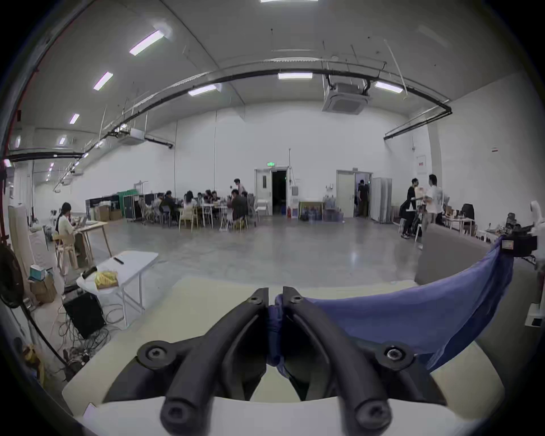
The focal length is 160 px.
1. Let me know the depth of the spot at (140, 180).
Approximately 752 centimetres.
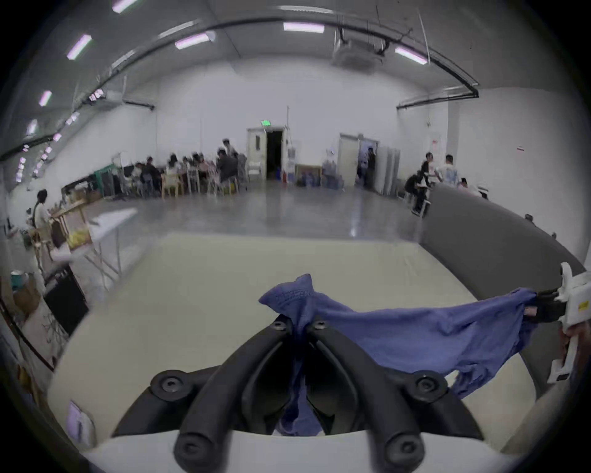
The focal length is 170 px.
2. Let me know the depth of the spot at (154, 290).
Approximately 62 centimetres.
